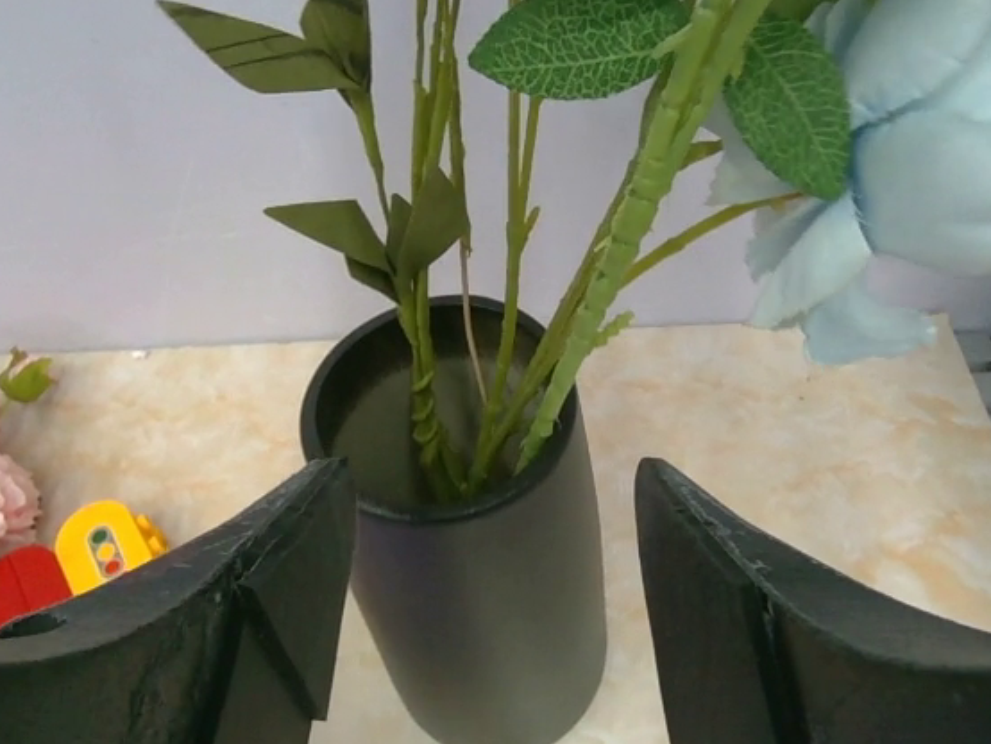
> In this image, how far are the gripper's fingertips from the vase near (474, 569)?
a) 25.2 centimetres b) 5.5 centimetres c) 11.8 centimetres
b) 5.5 centimetres
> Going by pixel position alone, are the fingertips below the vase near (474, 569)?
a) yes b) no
b) no
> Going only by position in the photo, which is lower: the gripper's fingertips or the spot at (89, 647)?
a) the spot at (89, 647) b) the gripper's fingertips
a) the spot at (89, 647)
